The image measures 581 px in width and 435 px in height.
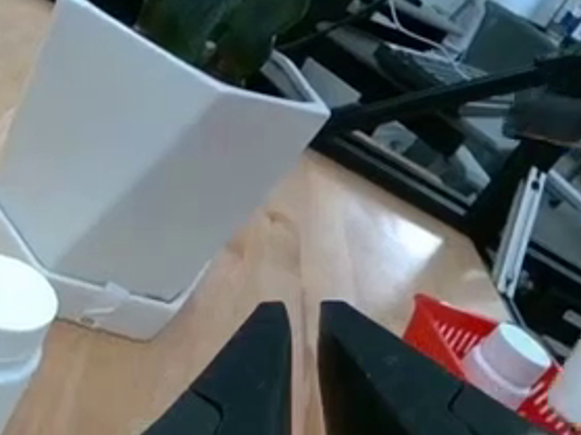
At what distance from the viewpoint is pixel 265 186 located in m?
0.32

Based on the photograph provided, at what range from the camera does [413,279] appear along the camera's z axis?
0.60 m

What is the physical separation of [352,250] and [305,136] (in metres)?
0.28

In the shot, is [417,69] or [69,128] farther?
[417,69]

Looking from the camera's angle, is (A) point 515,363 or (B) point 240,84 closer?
(B) point 240,84

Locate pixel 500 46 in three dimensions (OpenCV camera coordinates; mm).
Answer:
(608, -499, 2005)

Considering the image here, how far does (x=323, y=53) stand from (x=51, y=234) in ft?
2.87

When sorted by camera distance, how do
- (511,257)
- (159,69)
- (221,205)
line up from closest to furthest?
(159,69) → (221,205) → (511,257)

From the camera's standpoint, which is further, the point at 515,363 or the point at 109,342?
the point at 515,363

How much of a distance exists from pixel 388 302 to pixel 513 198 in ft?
1.04

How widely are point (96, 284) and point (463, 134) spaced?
82.3 cm

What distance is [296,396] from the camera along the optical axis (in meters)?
0.37

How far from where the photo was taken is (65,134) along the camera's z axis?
282 millimetres

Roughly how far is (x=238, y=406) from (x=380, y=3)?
1167mm

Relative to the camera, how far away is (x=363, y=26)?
1.16m

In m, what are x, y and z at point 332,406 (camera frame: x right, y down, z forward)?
(0.006, 0.027, 0.096)

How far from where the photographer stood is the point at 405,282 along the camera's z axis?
0.58 metres

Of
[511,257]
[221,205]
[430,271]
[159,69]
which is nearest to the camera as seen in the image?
[159,69]

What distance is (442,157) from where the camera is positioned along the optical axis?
103.5 cm

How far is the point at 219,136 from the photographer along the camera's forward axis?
0.899ft

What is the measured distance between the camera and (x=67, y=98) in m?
0.28

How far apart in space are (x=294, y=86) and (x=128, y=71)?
105 millimetres

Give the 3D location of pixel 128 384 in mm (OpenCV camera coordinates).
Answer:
(-75, 77, 308)
